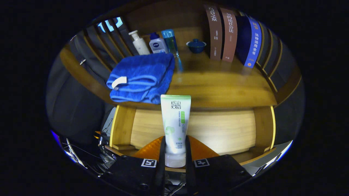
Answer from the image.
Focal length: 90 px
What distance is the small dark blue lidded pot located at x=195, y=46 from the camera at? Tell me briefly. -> Approximately 26.0 centimetres.
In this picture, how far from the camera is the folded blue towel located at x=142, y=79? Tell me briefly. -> 19.9 centimetres, roughly.
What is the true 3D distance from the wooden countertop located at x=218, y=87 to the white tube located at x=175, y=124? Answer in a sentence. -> The distance is about 16.7 centimetres.
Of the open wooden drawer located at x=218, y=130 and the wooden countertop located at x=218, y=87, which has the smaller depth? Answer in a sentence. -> The wooden countertop is nearer the lens.
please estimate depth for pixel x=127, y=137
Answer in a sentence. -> I'd say 28.7 centimetres.
